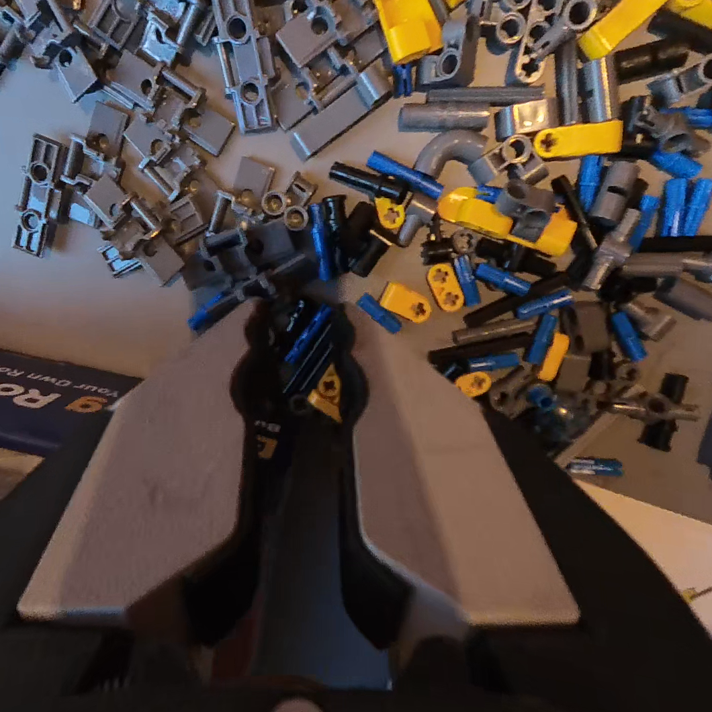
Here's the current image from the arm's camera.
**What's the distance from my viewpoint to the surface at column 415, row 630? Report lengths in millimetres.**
70 millimetres

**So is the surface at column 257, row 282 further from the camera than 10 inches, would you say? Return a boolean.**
false

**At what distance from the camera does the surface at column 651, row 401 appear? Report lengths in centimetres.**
17.5 centimetres

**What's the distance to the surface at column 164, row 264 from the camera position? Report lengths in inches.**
6.5 inches

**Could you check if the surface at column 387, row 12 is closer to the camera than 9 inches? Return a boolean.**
true

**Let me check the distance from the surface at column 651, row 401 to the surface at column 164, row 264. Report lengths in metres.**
0.156 metres

